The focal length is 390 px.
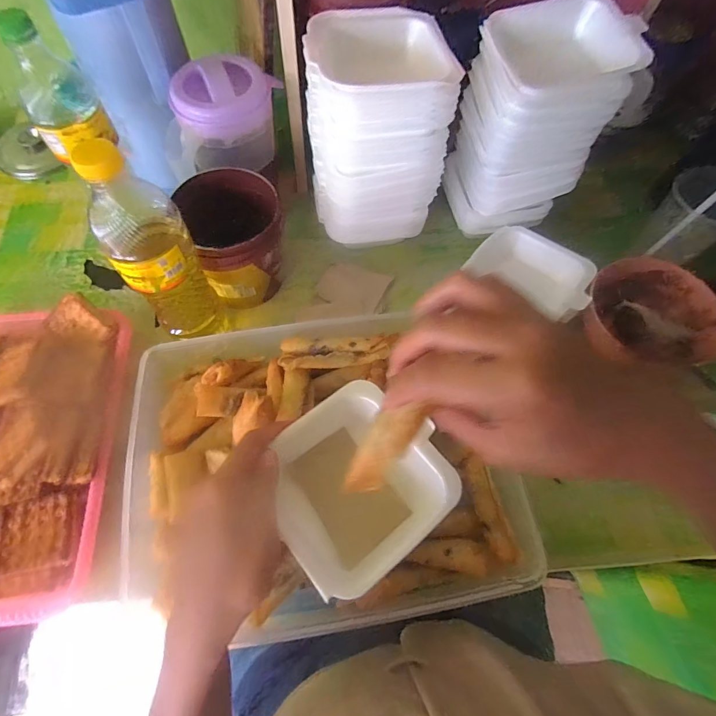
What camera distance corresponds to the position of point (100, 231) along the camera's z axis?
11.89 inches

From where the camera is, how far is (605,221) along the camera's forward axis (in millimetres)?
641

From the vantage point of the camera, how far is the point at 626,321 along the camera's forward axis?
0.53 meters

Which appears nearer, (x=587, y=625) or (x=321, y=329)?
(x=321, y=329)

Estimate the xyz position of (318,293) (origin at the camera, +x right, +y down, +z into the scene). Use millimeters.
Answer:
(-57, -89, 539)

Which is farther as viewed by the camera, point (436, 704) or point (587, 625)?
point (587, 625)

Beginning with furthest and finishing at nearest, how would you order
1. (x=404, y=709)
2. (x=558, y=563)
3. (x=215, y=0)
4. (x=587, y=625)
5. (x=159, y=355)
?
(x=587, y=625)
(x=215, y=0)
(x=558, y=563)
(x=159, y=355)
(x=404, y=709)

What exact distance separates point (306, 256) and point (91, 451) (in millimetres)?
360

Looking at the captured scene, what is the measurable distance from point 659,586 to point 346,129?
2.172ft

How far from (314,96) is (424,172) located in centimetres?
14.2

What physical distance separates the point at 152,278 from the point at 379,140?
260mm

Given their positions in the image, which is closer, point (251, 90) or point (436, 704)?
point (436, 704)

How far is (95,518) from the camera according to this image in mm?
365

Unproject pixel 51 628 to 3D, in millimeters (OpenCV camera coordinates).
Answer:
(-796, 700, 972)

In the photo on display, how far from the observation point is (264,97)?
0.46 metres

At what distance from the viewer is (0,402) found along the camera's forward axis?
39.7 cm

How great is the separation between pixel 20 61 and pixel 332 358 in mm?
403

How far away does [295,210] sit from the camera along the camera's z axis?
1.902 feet

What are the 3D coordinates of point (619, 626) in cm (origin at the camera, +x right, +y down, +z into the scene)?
(37.5, 38.7, 58.6)

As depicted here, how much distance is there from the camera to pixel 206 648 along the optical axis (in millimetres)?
231

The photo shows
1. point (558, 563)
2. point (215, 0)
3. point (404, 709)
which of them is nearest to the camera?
point (404, 709)

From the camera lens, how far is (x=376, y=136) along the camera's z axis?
0.40 meters

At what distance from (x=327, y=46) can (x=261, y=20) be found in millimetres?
117
